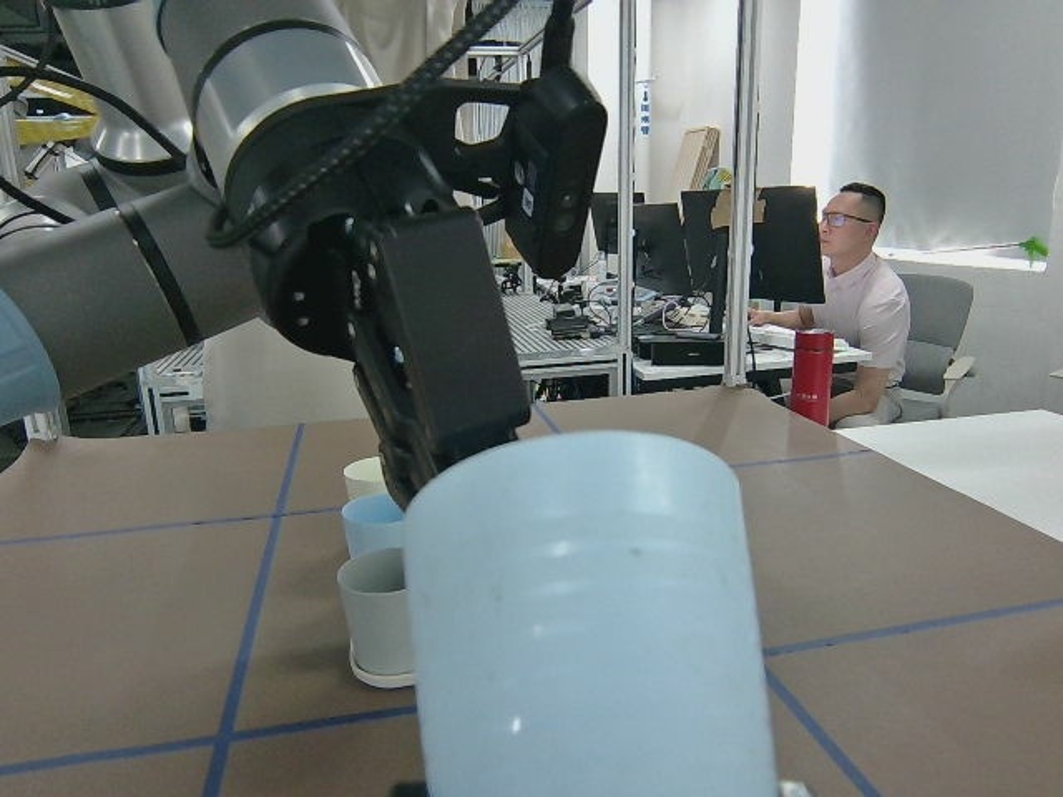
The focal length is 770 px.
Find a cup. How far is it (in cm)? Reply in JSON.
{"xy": [585, 606], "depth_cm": 12.8}
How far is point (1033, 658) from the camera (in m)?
0.595
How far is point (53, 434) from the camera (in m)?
1.234
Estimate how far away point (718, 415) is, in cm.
126.4
